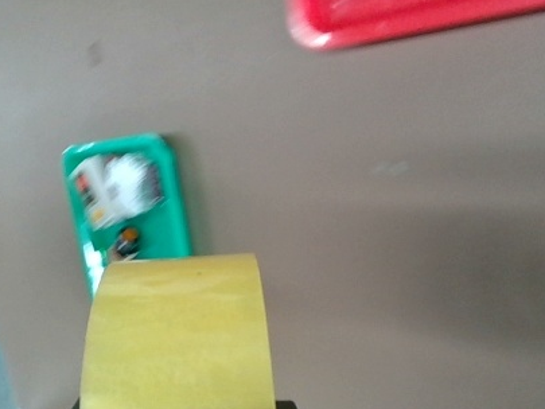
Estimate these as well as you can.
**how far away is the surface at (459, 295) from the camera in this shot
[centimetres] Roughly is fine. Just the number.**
50

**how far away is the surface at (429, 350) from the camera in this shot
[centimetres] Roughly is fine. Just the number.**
54

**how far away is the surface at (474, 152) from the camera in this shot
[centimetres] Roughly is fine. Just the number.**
47

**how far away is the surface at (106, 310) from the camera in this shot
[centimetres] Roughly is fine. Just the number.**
14

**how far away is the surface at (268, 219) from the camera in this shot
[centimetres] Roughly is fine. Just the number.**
63

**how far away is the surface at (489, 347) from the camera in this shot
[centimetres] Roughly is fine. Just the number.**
50

